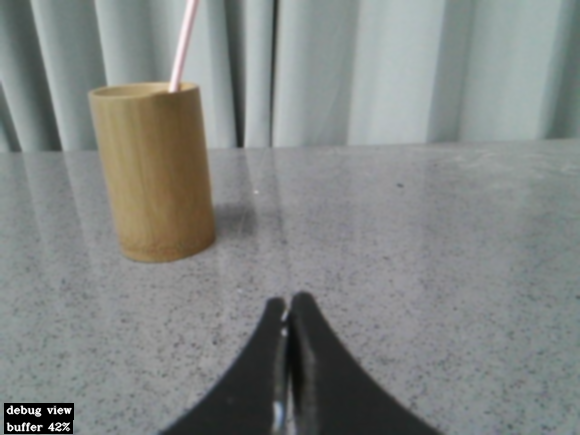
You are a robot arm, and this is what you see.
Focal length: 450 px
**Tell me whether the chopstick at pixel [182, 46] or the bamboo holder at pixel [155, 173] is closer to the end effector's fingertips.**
Looks like the bamboo holder.

